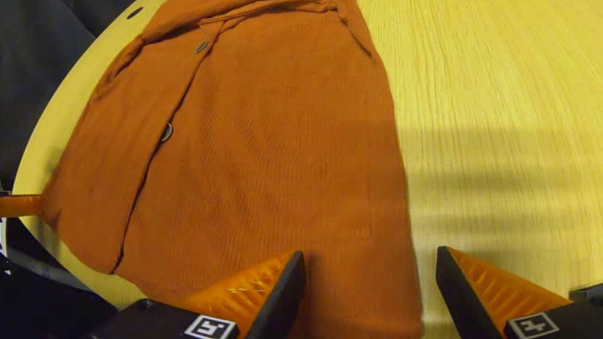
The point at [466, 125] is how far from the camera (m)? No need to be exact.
0.18 metres

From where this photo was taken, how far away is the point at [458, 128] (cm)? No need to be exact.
18 centimetres

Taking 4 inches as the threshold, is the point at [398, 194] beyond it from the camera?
Yes

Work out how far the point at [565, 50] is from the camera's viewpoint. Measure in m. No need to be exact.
0.17 metres

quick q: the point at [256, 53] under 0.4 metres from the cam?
Yes

